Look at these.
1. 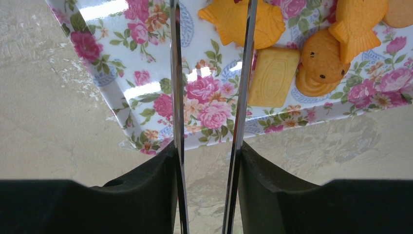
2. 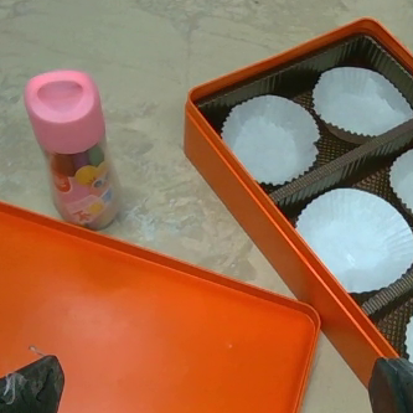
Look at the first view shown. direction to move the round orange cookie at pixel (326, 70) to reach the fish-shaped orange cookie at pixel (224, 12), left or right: left
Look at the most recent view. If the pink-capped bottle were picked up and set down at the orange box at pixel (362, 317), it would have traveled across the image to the right.
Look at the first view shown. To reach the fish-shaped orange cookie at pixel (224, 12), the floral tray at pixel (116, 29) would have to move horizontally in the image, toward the right.
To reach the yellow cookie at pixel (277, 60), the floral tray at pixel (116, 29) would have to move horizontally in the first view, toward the right.
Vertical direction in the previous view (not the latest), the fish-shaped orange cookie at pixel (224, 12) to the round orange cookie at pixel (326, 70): down.
